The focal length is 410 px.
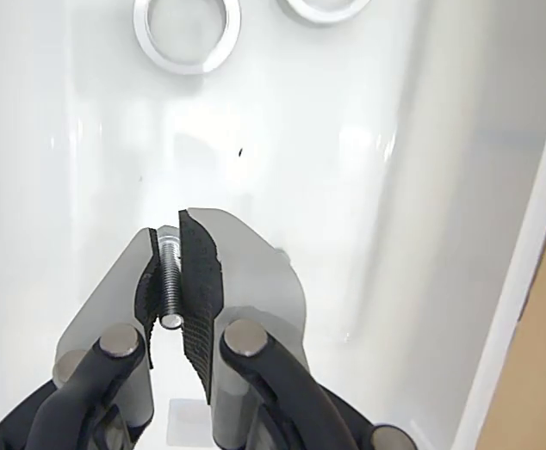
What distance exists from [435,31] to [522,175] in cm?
10.5

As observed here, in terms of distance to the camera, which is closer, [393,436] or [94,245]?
[393,436]

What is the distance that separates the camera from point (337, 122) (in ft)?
0.745

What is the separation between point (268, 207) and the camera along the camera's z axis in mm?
234

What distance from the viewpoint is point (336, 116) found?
0.226m

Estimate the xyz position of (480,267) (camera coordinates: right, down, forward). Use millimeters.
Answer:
(80, 17, 175)

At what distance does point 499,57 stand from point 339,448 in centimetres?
22.4

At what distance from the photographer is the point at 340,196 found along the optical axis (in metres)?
0.239

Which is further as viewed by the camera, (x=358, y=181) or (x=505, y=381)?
(x=505, y=381)

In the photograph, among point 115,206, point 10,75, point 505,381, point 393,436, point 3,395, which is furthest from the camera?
point 505,381

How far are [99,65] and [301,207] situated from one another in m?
0.129

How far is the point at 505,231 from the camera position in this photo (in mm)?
162

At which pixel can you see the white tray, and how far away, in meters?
[544,160], 0.147 meters

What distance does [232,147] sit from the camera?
220mm

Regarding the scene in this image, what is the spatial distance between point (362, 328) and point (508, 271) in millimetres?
123

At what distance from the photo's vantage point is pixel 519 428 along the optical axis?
0.318 m

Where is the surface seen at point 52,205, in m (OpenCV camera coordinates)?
(-0.121, -0.010, 0.211)

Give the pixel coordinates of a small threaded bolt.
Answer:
(167,280)

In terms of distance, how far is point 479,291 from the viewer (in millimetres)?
174
